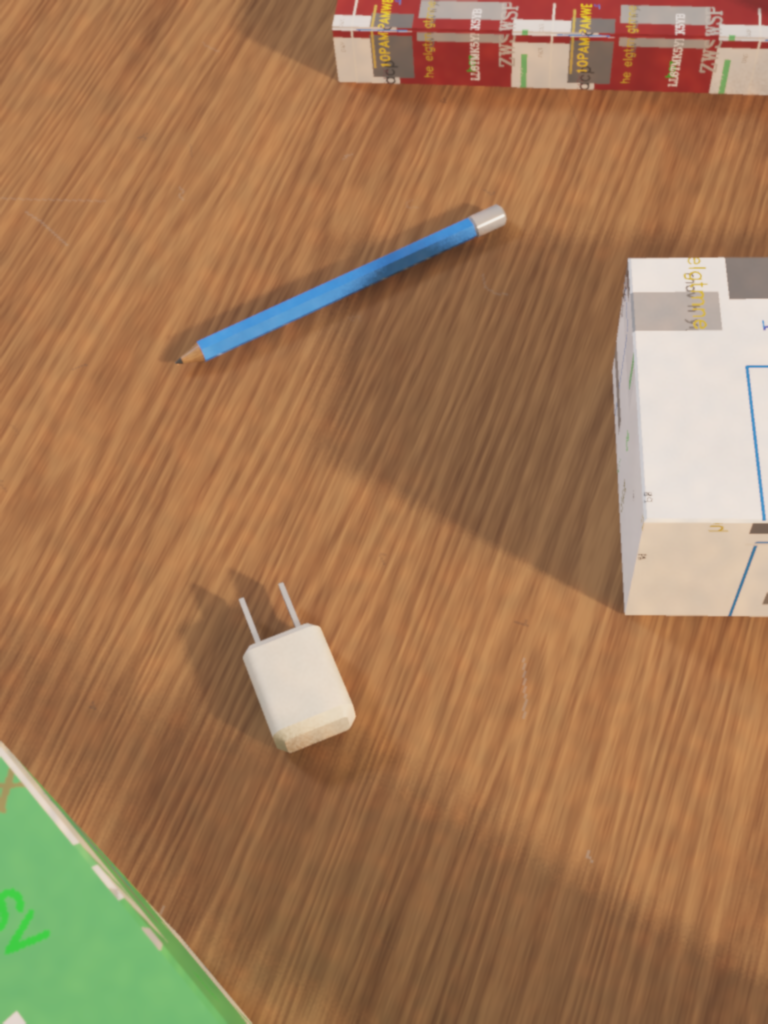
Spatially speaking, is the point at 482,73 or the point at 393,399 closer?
the point at 393,399

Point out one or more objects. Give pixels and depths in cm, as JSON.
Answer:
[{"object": "pencil", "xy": [345, 285], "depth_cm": 45.7}]

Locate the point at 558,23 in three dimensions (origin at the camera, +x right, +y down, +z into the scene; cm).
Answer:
(6.5, -18.2, 48.9)

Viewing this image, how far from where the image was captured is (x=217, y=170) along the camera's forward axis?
0.499 m

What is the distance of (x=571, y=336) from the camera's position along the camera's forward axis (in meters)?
0.448

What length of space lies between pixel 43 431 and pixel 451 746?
0.582 feet

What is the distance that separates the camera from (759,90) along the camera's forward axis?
0.498 meters

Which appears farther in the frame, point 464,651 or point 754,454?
point 464,651

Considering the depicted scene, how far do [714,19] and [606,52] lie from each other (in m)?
0.041

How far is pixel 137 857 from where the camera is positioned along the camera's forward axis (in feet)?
1.206

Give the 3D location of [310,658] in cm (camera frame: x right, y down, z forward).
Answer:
(-2.1, 4.2, 37.7)

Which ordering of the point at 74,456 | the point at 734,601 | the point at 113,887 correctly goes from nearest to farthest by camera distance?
1. the point at 113,887
2. the point at 734,601
3. the point at 74,456

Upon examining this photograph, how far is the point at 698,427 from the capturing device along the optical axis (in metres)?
0.358

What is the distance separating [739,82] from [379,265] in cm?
16.0

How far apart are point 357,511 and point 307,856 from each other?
0.365 feet

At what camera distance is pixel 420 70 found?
1.670 ft

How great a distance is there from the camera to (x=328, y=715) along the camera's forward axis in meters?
0.369

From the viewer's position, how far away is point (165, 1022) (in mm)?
177
